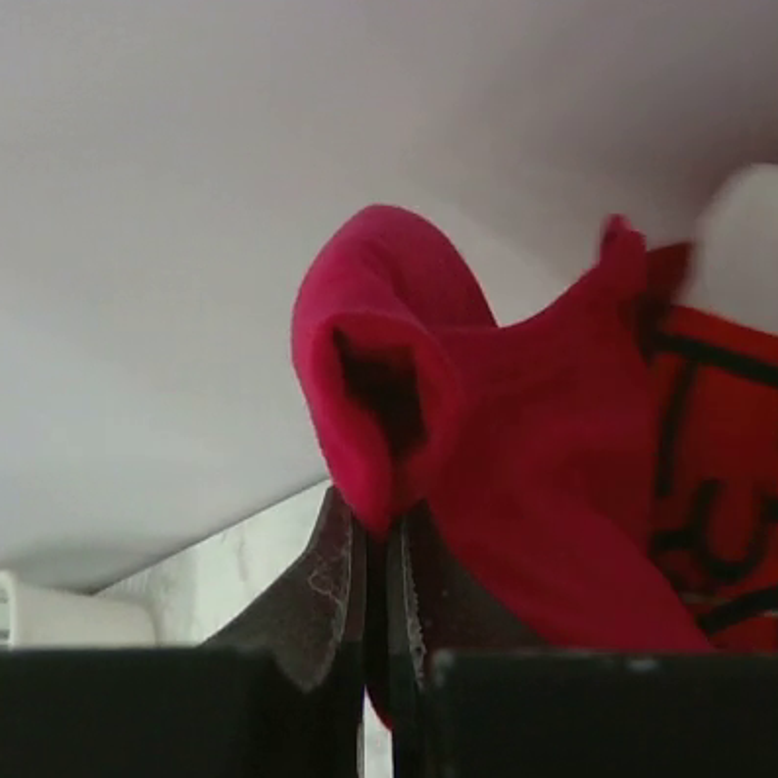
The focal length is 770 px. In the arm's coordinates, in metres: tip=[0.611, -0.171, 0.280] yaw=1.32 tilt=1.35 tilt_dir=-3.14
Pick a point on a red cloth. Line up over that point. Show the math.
Red cloth: at (516, 428)
Spot straight below the gripper: (504, 527)
Error right in the picture ≈ -0.004 m
Error up in the picture ≈ 0.027 m
Picture right, in the arm's axes = (cos(yaw), sin(yaw)) = (cos(1.32), sin(1.32)) = (0.248, 0.969)
Picture up, in the arm's axes = (-sin(yaw), cos(yaw)) = (-0.969, 0.248)
Move = error right · picture right + error up · picture up = -0.004 · (0.248, 0.969) + 0.027 · (-0.969, 0.248) = (-0.027, 0.003) m
Goal = tip + move = (0.611, -0.171) + (-0.027, 0.003) = (0.584, -0.168) m
Distance to move = √((-0.027)² + 0.003²) = 0.027 m
Lined up before the move (within 0.02 m)? 0.027 ≥ 0.02, so no
